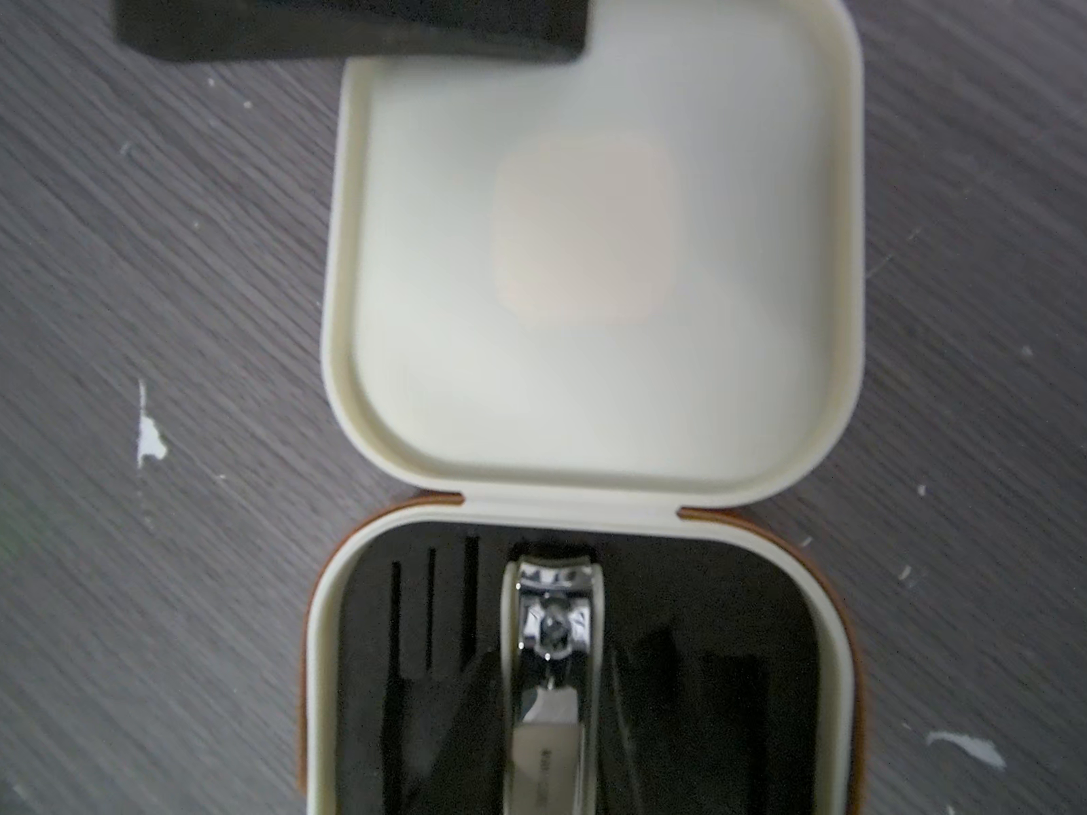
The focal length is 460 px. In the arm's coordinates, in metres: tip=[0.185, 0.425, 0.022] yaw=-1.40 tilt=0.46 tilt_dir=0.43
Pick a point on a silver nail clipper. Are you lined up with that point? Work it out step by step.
Silver nail clipper: at (550, 619)
Spot straight below the gripper: (570, 669)
Offset right in the image ≈ -0.002 m
Offset up in the image ≈ 0.016 m
Image right, in the arm's axes = (cos(yaw), sin(yaw)) = (cos(-1.40), sin(-1.40)) = (0.170, -0.985)
Image up, in the arm's axes = (-sin(yaw), cos(yaw)) = (0.985, 0.170)
Move = offset right × image right + offset up × image up = -0.002 × (0.170, -0.985) + 0.016 × (0.985, 0.170) = (0.015, 0.005) m
New position = tip + move = (0.185, 0.425) + (0.015, 0.005) = (0.200, 0.430) m
Distance to move = √(0.015² + 0.005²) = 0.016 m
Lined up (within 0.02 m)? 0.016 < 0.02, so yes
